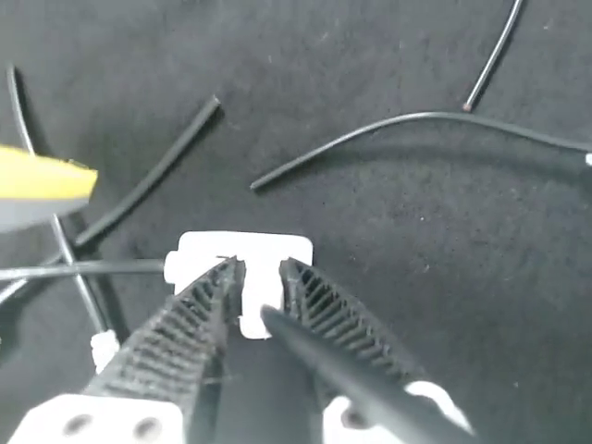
* **estimated depth of the spot at pixel column 479, row 49:** 164 millimeters
* **the spot at pixel column 340, row 414-the spot at pixel column 138, row 301 closer to camera:** The spot at pixel column 340, row 414
* **sensor-to-spot at pixel column 253, row 388 distance:** 163 millimeters
